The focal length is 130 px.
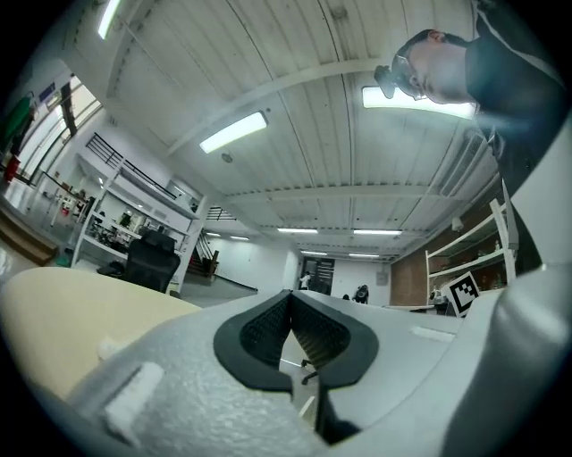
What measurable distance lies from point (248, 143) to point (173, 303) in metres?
2.25

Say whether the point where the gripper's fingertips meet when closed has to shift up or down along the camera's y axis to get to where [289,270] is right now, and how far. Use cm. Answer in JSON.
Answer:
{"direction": "down", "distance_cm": 185.5}

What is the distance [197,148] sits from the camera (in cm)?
213.6

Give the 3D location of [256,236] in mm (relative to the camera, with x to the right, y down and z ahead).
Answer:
(-1395, 534, 5982)

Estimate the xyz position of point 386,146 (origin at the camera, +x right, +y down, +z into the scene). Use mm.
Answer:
(1373, -1082, 1471)

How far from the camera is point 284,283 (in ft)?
16.43

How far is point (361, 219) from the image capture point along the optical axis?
336.1 centimetres

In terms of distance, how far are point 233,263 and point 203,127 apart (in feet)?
18.26

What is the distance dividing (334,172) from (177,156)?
3.38 meters

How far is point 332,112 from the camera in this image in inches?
50.52

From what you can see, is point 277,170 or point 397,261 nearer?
point 277,170

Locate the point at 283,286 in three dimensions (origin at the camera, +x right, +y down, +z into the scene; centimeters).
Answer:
(-15.6, 239.8, 493.1)

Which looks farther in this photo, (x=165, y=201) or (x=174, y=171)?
(x=174, y=171)

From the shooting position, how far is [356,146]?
1.63 metres

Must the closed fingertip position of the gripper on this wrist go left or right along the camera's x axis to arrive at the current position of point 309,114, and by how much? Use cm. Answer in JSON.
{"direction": "right", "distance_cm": 26.2}

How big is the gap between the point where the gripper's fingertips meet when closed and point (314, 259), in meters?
6.20

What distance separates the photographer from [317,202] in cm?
311.6

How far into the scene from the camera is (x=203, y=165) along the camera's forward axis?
2.60m

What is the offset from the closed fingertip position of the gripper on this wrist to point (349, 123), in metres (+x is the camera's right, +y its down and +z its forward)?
(0.753, -1.311, 1.251)

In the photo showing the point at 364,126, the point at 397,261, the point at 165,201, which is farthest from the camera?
the point at 397,261

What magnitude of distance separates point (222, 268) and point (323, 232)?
4.98 m

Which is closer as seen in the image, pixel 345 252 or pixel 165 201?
pixel 165 201

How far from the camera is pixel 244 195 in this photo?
3405mm

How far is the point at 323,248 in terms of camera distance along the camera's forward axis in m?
5.78

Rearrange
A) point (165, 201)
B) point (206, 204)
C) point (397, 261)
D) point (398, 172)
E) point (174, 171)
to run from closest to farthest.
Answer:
point (398, 172), point (165, 201), point (174, 171), point (206, 204), point (397, 261)

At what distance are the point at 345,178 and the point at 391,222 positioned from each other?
6.995 feet

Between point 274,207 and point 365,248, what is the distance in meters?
4.17
